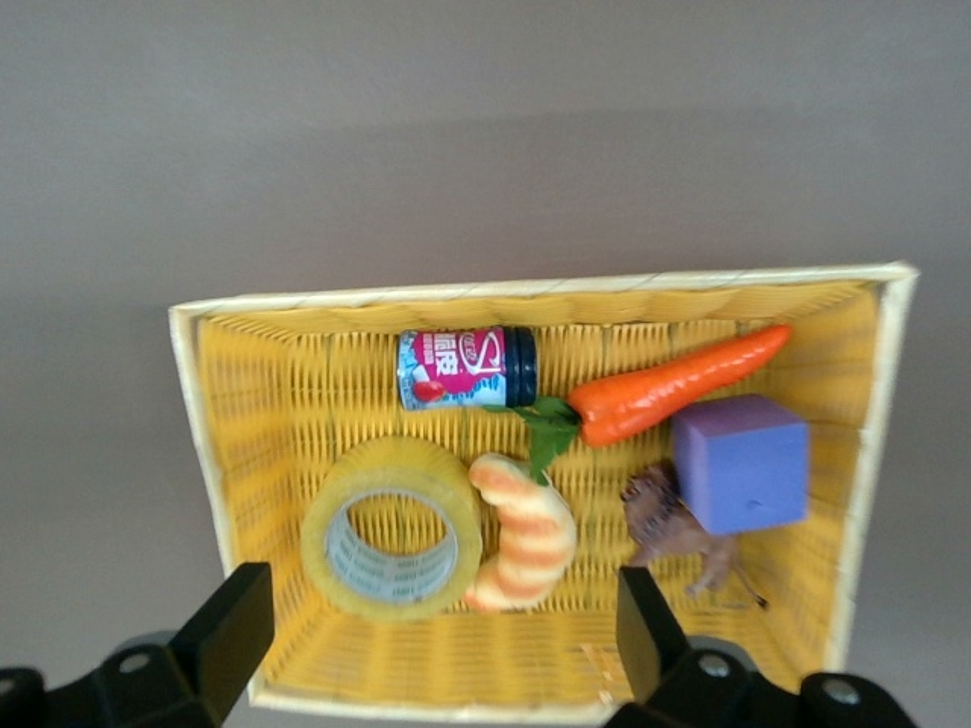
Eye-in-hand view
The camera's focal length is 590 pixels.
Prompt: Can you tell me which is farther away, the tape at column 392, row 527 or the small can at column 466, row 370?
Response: the tape

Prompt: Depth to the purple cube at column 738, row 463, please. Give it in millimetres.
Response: 336 millimetres

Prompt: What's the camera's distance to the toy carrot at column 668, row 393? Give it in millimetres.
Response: 352 millimetres

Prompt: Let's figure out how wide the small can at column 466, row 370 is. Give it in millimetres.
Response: 42 millimetres

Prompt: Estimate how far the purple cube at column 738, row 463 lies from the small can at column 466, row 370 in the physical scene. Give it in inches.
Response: 6.5 inches

